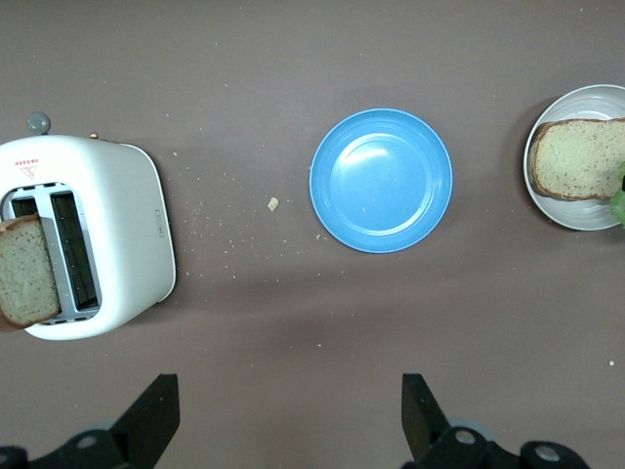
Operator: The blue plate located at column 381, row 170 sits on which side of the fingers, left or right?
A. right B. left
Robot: A.
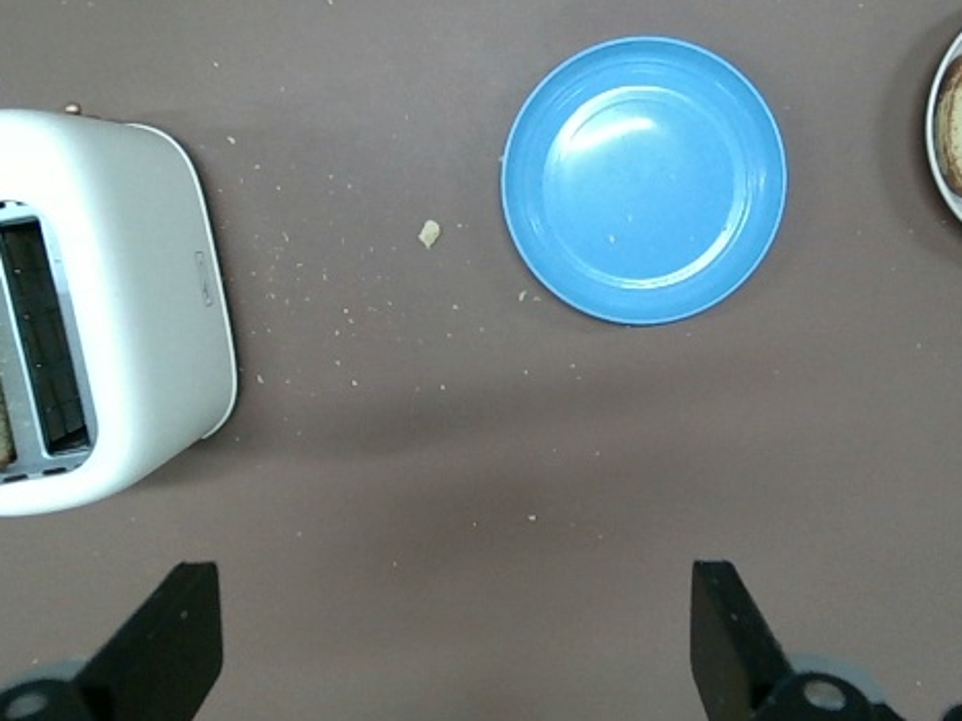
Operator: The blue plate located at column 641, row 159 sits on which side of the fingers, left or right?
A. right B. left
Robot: A.
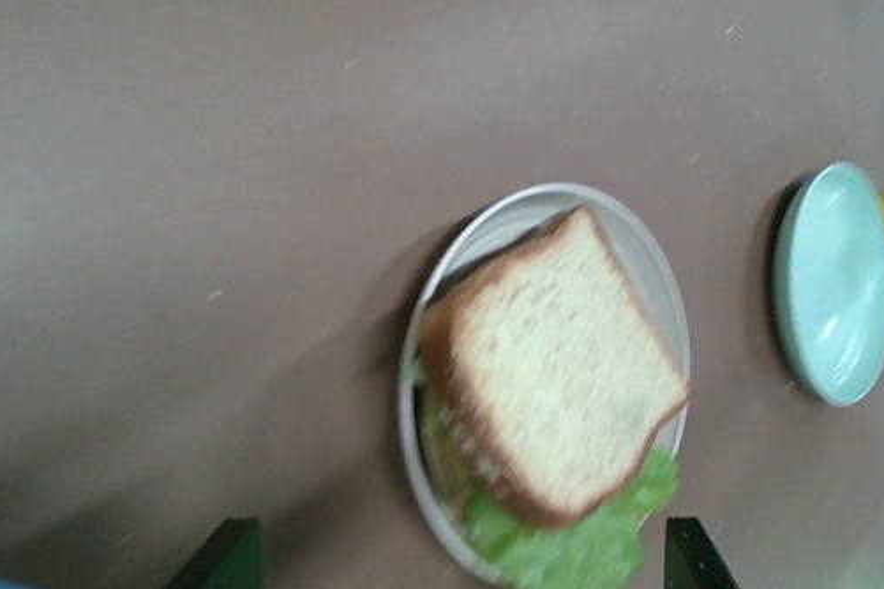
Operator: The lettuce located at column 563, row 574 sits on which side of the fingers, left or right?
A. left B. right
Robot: B.
